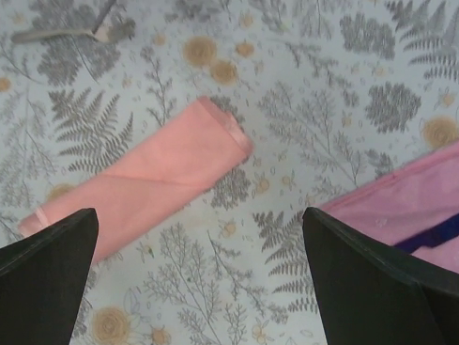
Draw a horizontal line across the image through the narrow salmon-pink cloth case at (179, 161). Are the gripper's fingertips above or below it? Below.
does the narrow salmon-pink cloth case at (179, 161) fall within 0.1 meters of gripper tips Nope.
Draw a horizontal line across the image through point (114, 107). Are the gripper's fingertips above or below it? Below.
